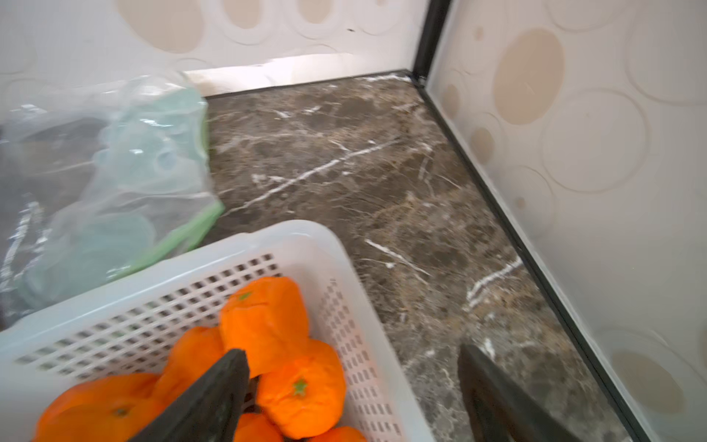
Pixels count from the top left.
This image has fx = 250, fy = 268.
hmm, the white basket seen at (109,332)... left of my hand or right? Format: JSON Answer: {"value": "left"}
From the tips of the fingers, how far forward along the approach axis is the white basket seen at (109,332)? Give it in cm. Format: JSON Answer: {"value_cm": 6.5}
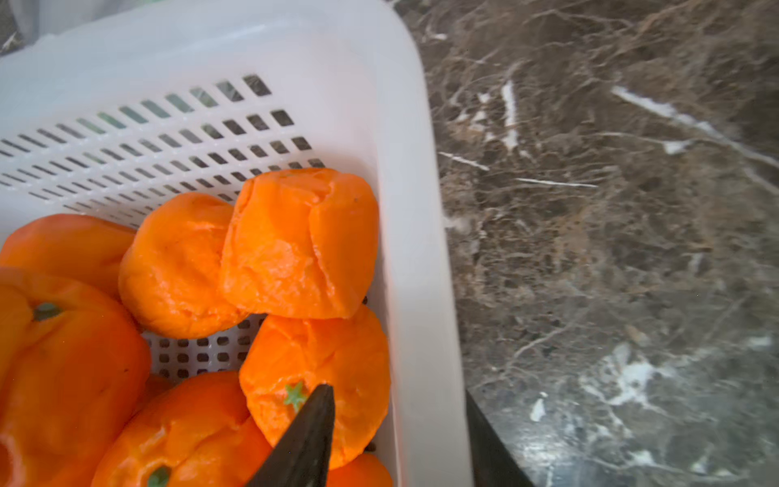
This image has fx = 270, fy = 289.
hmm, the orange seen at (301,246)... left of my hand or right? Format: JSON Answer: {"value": "left"}
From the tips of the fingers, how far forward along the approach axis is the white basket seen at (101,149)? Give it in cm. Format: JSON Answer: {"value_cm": 5.2}
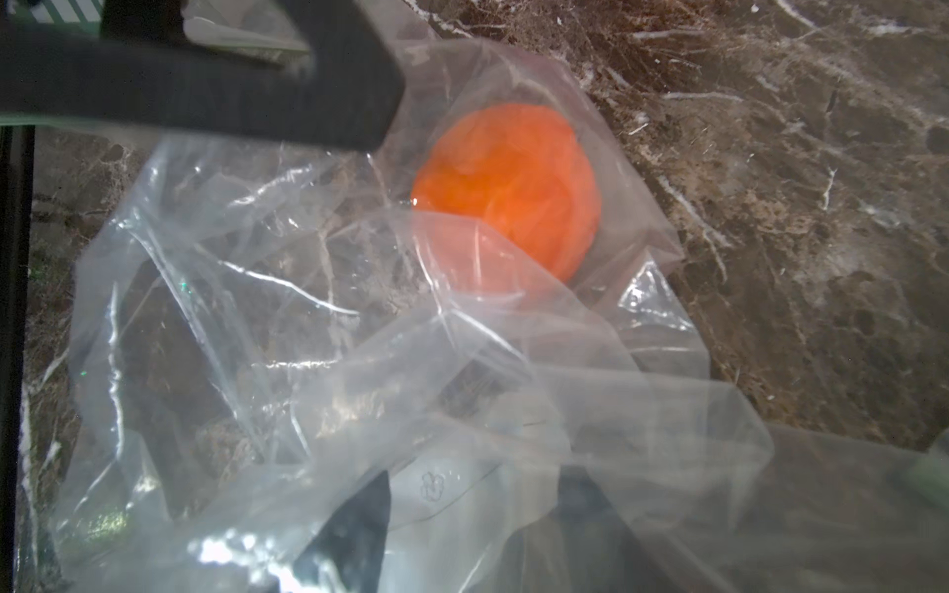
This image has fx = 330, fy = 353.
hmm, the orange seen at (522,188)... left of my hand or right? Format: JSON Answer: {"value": "right"}
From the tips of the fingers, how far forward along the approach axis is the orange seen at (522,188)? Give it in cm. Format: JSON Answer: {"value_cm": 5.2}
